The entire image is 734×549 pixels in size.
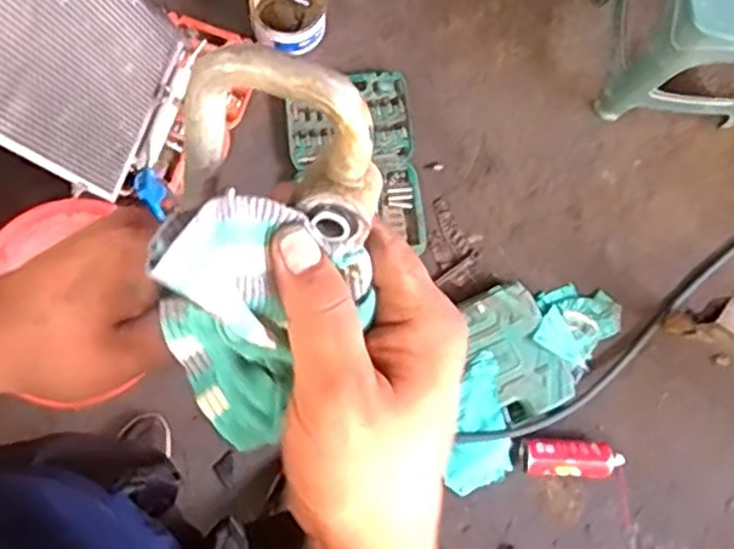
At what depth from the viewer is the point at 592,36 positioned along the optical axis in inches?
62.26

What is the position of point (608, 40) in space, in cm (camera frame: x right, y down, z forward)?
(51.8, -50.2, 157.4)

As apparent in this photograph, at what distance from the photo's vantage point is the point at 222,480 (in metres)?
1.440

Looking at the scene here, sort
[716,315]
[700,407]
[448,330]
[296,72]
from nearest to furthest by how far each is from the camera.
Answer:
[296,72], [448,330], [716,315], [700,407]

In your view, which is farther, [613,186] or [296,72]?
[613,186]

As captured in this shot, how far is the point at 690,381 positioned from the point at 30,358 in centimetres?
140.8

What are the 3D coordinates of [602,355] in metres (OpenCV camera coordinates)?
(0.466, 0.160, 1.494)

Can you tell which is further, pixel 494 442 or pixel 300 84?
pixel 494 442

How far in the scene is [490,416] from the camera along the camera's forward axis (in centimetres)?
142.6

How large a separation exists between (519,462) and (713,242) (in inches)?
23.70

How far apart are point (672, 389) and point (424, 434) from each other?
1345 mm

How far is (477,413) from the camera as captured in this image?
1.422 metres

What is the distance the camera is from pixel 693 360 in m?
1.485

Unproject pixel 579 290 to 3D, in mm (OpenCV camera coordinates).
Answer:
(425, 30, 1500)

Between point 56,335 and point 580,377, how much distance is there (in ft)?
4.152

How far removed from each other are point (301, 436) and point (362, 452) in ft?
0.075

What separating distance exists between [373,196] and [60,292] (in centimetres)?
15.1

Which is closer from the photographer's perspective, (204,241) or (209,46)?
(204,241)

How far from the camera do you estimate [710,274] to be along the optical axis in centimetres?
152.1

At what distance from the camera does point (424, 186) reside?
153.6 centimetres

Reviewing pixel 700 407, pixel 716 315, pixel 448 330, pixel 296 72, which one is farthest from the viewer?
pixel 700 407

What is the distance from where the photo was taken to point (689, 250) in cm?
153.2

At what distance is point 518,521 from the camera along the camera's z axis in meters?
1.443
